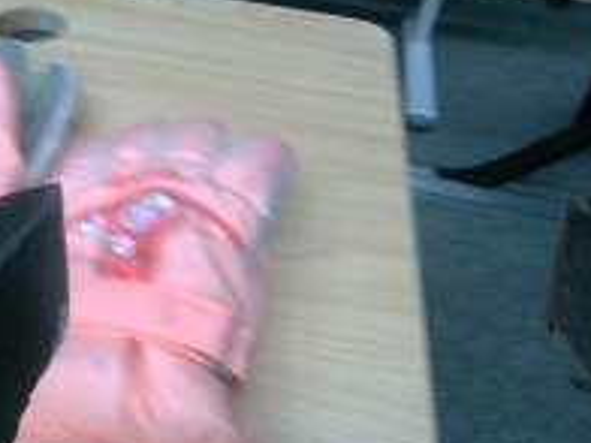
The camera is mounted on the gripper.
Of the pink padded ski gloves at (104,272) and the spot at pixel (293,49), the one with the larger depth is the spot at pixel (293,49).
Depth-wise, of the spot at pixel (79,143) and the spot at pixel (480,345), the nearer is the spot at pixel (79,143).
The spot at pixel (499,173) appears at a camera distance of 130 cm.
